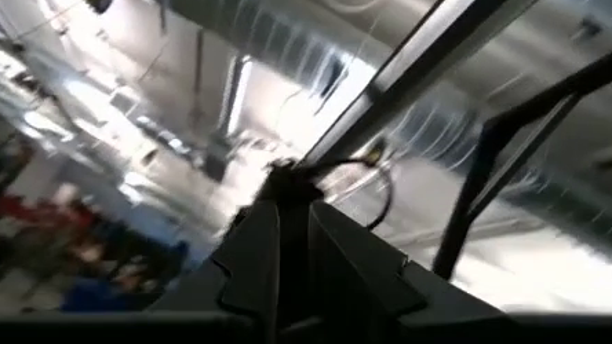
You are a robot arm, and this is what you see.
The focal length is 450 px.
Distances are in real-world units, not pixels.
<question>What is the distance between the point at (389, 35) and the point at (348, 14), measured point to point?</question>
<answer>0.27 m</answer>
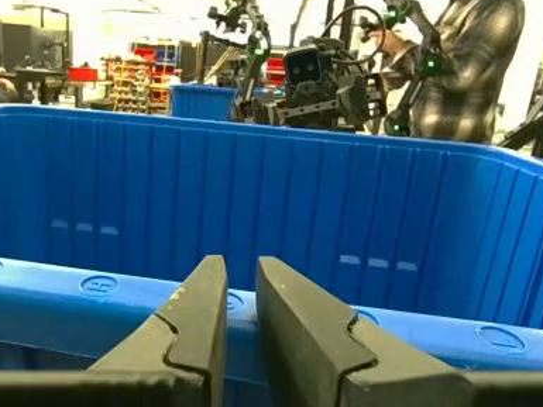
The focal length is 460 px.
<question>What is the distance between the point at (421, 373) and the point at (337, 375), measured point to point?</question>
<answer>0.01 m</answer>
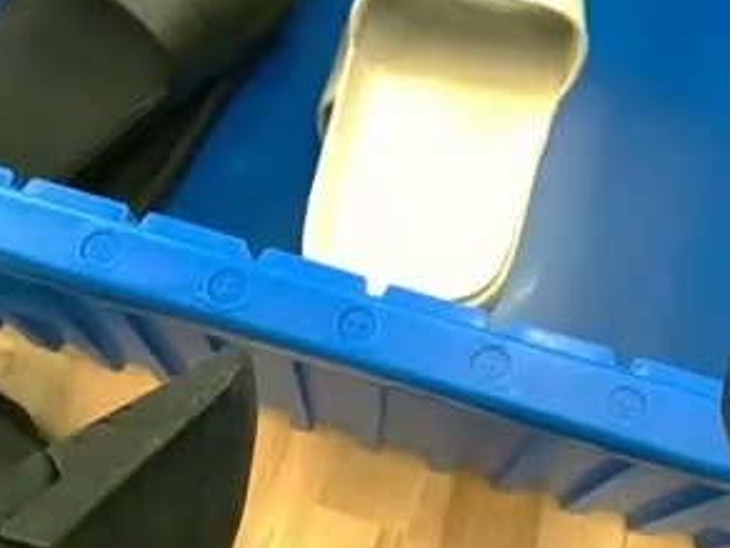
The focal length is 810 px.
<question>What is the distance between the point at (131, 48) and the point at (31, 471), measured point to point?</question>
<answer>0.29 m</answer>
